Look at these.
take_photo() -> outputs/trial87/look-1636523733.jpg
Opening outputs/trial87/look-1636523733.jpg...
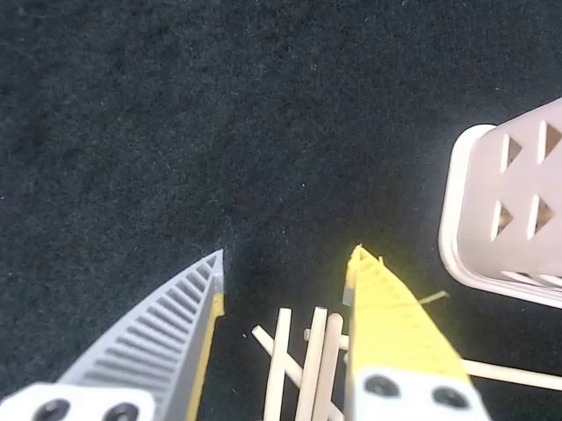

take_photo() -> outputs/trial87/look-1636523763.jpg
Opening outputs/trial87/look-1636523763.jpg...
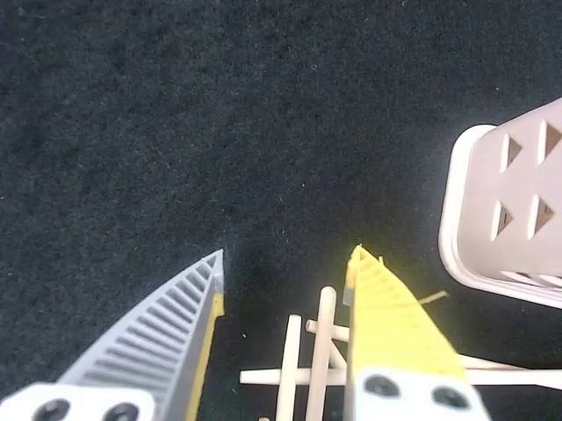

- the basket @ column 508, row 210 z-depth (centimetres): 14.0
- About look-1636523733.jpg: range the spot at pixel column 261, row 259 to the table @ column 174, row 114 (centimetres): 6.5
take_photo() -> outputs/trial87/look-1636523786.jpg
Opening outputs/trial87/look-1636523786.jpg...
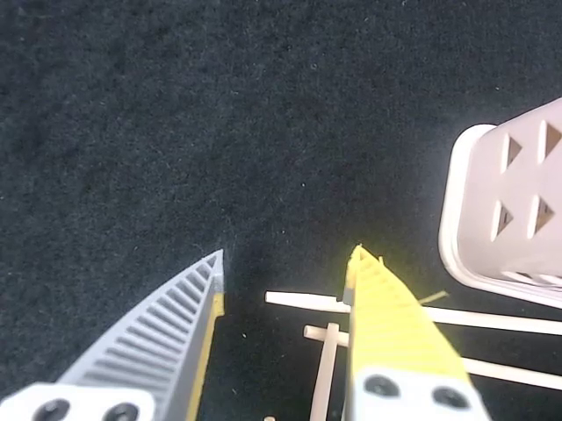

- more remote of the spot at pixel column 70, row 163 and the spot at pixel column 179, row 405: spot at pixel column 70, row 163
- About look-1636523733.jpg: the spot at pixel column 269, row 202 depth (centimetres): 15.8
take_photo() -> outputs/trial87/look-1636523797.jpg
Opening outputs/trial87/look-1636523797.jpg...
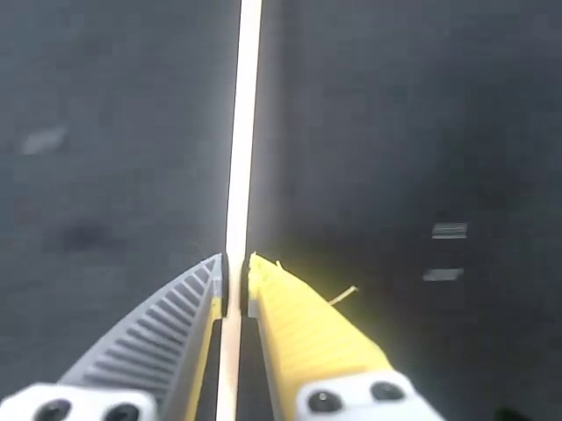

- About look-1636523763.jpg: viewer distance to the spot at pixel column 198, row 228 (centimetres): 15.1
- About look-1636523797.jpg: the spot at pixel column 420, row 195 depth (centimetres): 16.0
